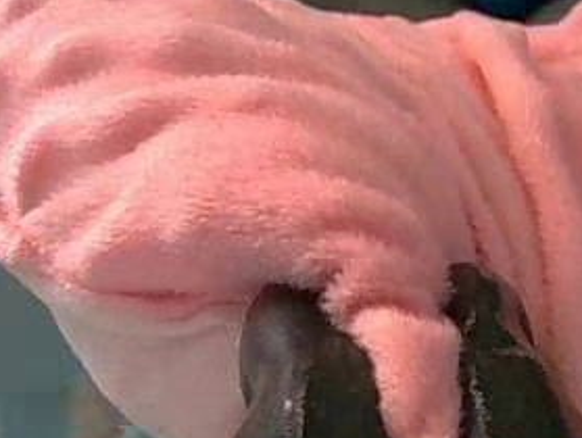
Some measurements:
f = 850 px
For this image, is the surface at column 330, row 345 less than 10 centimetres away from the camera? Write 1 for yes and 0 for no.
1
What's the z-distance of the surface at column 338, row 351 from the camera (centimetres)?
7.5 centimetres
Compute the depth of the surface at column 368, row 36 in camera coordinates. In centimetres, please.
14.6 centimetres
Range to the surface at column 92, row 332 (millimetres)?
116 millimetres
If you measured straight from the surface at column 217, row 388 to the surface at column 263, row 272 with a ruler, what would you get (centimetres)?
2.5 centimetres
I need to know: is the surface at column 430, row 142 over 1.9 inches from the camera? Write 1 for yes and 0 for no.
1
